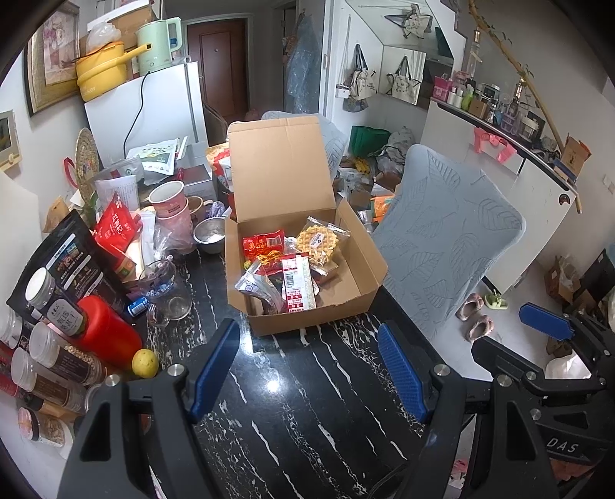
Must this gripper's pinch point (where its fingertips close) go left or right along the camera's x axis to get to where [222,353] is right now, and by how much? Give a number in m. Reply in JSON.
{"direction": "left", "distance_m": 0.037}

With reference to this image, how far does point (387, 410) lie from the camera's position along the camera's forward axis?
13.10 inches

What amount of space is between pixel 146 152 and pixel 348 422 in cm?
93.0

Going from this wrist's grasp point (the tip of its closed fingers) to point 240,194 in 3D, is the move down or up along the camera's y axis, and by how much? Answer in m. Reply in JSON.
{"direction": "up", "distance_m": 0.179}

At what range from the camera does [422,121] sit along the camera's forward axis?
1.592m

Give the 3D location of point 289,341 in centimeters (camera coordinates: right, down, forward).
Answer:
(-3.1, 15.1, 42.0)

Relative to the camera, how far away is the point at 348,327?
443mm

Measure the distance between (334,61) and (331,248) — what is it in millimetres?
1795

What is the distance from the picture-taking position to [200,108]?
2.541 feet

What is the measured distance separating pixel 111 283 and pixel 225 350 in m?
0.452

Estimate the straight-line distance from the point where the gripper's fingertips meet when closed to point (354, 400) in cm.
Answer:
31.1

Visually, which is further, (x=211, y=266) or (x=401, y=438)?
(x=211, y=266)

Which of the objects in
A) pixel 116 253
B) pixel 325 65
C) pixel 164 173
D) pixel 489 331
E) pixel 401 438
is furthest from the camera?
pixel 325 65

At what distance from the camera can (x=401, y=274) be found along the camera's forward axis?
74.7 centimetres

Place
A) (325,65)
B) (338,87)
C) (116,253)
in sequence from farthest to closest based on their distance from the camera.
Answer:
(338,87)
(325,65)
(116,253)

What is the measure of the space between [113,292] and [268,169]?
0.441 m

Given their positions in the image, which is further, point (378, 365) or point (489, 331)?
point (489, 331)

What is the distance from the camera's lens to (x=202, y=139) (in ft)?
2.890

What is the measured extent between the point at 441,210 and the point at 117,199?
2.976ft

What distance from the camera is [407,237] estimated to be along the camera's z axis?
724 millimetres

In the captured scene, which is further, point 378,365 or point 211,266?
point 211,266

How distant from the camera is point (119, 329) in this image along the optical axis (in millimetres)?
313

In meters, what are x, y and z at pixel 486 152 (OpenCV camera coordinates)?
(1.046, -0.623, 0.965)

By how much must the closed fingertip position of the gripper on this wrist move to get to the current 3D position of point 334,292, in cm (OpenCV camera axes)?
(5.9, 3.3, 36.0)

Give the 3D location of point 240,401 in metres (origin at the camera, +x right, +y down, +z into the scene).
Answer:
(-0.113, 0.242, 0.339)

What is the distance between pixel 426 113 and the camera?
1.516 m

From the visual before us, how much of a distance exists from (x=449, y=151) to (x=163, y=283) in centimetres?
173.4
